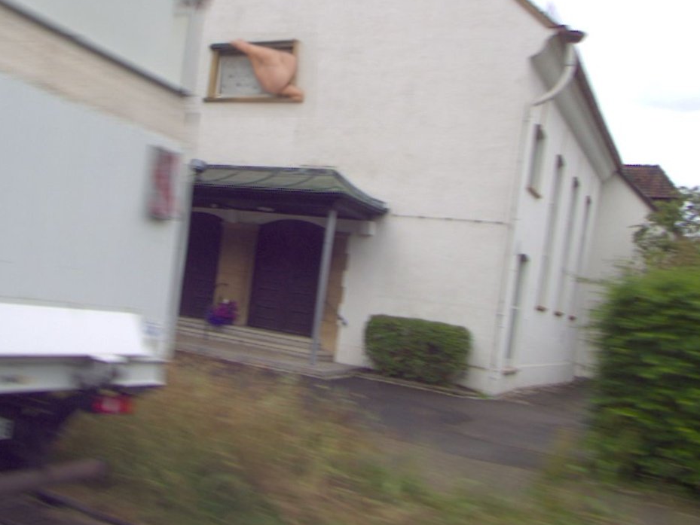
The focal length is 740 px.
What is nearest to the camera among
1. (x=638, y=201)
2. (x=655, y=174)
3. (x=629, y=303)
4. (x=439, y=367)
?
(x=629, y=303)

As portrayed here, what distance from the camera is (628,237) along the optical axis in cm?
2473

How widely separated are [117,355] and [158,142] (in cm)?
130

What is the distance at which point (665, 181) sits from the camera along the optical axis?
29988 mm

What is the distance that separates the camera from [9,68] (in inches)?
133

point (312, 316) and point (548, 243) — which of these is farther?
point (548, 243)

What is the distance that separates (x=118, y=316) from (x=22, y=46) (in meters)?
1.55

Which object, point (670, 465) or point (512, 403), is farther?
point (512, 403)

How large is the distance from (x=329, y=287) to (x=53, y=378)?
38.0 feet

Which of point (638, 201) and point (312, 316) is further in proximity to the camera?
point (638, 201)

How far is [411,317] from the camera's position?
48.1 ft

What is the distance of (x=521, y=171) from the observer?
1453 cm

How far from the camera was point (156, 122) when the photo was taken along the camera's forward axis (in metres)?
4.49

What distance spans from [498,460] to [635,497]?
1309mm

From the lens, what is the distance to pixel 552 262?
18.9 meters

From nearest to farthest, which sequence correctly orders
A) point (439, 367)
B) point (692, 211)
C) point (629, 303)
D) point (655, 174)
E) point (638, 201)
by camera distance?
point (629, 303)
point (439, 367)
point (692, 211)
point (638, 201)
point (655, 174)

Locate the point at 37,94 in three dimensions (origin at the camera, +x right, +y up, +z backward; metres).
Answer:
(-1.58, 0.82, -3.60)

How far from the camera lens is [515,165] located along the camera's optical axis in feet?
46.8

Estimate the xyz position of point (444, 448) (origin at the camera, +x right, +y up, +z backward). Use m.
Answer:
(0.99, -1.94, -8.25)

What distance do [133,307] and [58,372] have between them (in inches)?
25.4

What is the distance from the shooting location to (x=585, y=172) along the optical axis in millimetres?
21735

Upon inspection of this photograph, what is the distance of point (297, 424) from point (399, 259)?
915cm

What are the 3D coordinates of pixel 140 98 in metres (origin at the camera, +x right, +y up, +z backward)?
(-1.26, 0.95, -4.36)
